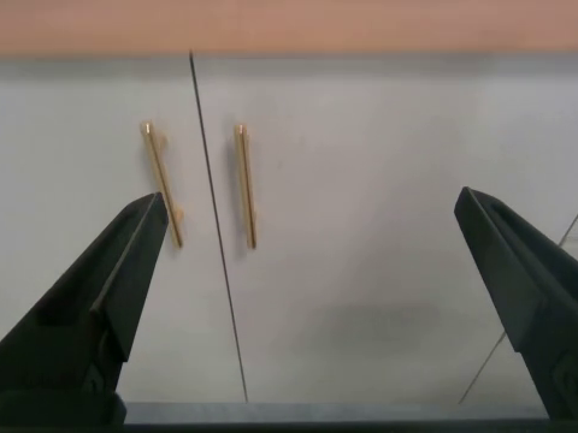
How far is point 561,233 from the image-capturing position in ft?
1.456

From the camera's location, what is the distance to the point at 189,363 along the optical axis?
0.640 meters

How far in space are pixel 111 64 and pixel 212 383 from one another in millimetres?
583

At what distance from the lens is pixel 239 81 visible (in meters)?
0.305

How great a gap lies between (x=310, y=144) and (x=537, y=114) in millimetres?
195

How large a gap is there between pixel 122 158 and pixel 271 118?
142 mm

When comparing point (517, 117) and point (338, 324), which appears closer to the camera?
point (517, 117)

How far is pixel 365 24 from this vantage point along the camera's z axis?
27.8 centimetres

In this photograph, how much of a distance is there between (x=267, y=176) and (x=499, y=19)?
0.221 metres

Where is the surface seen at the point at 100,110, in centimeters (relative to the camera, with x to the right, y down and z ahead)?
(-15.4, -8.7, 31.7)

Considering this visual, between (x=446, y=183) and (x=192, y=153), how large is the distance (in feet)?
0.803

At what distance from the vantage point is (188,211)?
0.403 m

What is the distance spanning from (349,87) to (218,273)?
275 millimetres

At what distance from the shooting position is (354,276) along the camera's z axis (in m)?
0.486

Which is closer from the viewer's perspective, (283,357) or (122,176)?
(122,176)

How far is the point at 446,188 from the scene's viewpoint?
1.279ft

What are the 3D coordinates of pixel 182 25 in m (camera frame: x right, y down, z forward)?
(-0.075, -0.135, 0.275)

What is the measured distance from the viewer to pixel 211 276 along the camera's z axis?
0.479 meters

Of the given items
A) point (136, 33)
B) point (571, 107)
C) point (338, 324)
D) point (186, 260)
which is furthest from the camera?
point (338, 324)

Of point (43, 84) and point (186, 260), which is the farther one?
point (186, 260)

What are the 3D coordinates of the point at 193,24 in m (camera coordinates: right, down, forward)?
(-0.068, -0.136, 0.275)

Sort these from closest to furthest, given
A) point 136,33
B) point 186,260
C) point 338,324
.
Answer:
1. point 136,33
2. point 186,260
3. point 338,324

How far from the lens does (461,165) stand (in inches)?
14.53
